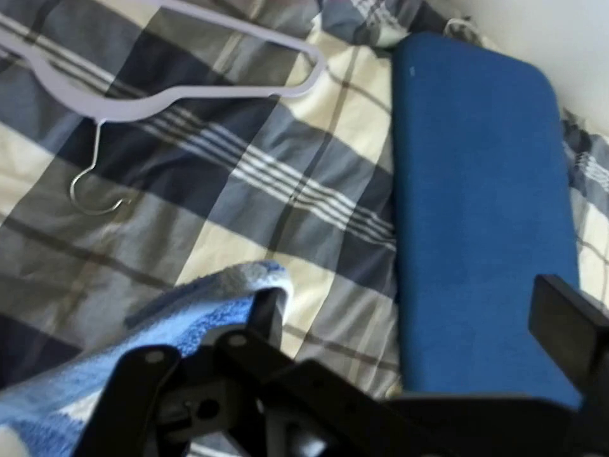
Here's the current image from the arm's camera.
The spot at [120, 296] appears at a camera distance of 0.419 m.
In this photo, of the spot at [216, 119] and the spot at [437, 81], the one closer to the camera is the spot at [216, 119].
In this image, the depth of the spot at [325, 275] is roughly 0.501 m.
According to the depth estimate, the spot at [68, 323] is 0.398 m from the camera.
